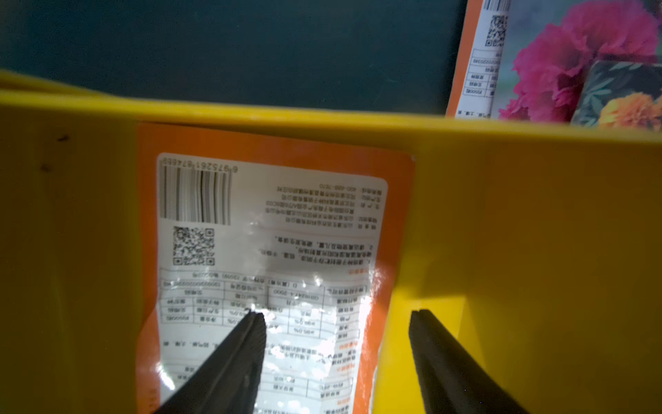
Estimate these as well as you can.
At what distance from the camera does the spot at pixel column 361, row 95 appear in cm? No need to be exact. 16
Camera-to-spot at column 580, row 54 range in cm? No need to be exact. 14
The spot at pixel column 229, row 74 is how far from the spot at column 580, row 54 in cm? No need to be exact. 23
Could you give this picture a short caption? Gripper reaching over a yellow bin
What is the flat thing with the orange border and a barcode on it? A printed packet, seen from its label side
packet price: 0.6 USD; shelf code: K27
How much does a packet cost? 0.6 USD
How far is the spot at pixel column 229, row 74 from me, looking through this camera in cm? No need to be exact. 17
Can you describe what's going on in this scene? Two dark gripper fingers hover over a yellow container holding a flat, orange-edged packet covered in printed text. Beyond the container's rim is a dark surface, with flower-pictured packets in the top right corner.
